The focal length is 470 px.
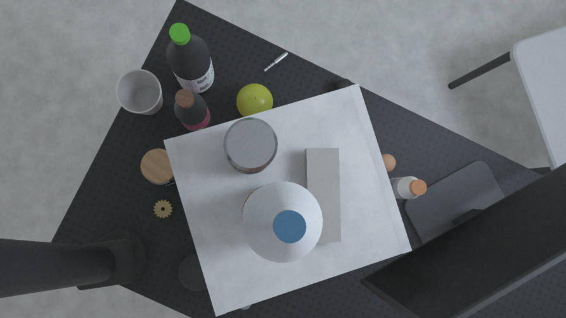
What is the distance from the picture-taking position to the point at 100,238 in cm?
94.0

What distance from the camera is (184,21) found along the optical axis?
1019mm

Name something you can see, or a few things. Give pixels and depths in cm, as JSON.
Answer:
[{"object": "cup", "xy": [139, 92], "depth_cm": 99.6}, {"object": "jar", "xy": [157, 168], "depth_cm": 85.1}, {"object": "bottle", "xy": [407, 187], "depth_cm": 90.7}, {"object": "ball", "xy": [388, 162], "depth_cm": 99.5}]

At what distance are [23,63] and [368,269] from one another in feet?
4.828

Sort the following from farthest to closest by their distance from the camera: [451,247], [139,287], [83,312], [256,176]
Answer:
[83,312] > [139,287] > [451,247] > [256,176]

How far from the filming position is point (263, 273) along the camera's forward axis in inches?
28.66

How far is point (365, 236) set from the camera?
29.39 inches

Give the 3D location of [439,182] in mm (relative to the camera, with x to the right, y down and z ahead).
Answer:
(346, 52, 1033)

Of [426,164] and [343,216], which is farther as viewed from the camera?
[426,164]

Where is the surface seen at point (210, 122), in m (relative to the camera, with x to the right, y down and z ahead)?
(-0.155, -0.079, 0.999)

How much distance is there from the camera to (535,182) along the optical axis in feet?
3.108

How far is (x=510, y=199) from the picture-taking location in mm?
928

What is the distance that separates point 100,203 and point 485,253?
29.25 inches

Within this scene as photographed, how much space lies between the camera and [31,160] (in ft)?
5.576

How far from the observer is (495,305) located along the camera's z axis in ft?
3.392

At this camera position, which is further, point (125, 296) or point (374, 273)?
point (125, 296)

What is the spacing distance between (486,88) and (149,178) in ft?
4.962

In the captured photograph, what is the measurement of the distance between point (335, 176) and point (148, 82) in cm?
47.7
